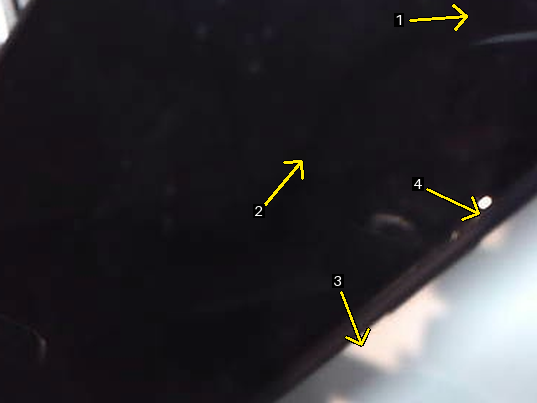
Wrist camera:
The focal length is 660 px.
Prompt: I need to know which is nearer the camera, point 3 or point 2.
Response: point 2

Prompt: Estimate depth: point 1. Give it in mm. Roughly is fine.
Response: 86

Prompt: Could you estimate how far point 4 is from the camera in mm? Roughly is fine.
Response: 91

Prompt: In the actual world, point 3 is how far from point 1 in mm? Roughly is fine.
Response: 61

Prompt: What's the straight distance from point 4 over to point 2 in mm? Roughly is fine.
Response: 26

